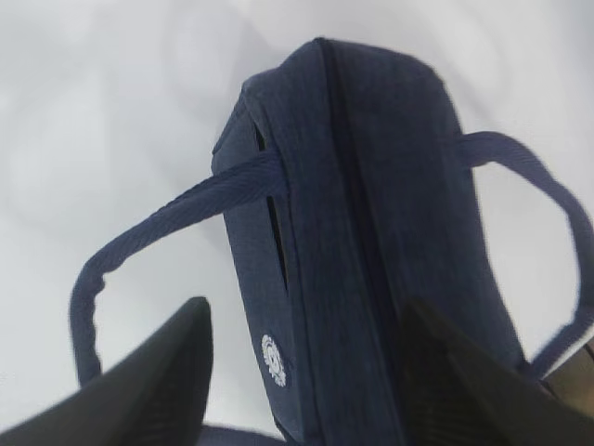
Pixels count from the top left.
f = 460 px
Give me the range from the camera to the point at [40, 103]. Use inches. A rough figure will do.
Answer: 13 in
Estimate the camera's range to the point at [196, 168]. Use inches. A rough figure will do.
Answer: 14 in
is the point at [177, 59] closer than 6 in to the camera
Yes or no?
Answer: no
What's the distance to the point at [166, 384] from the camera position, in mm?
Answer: 82 mm
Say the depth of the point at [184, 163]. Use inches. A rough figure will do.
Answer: 14 in
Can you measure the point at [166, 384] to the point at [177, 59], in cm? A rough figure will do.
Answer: 32 cm
